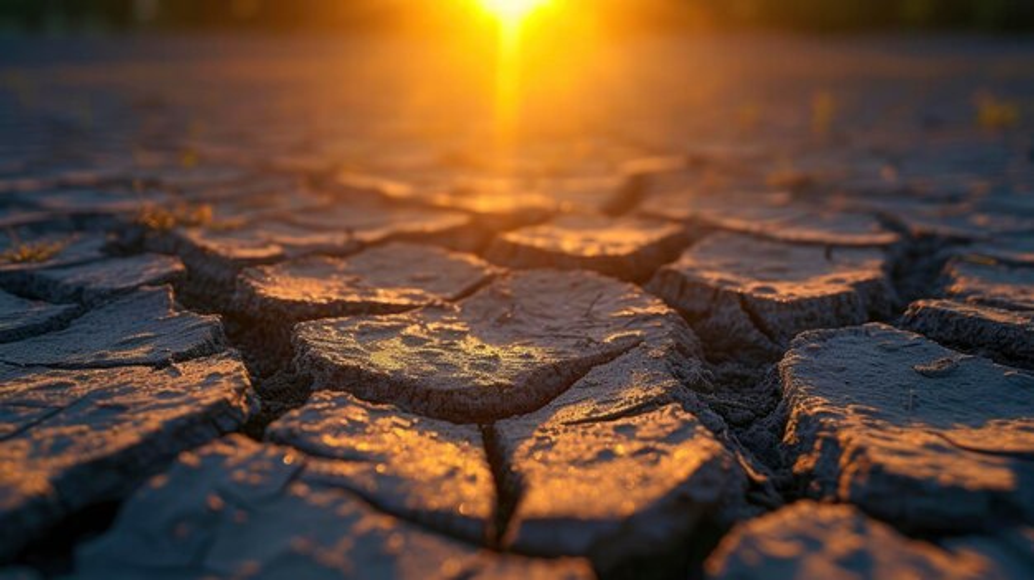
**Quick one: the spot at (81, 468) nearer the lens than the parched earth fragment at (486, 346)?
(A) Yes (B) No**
A

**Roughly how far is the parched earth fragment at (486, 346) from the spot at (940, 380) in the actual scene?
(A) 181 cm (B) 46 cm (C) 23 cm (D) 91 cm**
C

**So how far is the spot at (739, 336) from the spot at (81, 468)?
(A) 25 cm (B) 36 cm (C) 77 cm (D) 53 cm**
B

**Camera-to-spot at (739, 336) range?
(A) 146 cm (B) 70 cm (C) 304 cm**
B

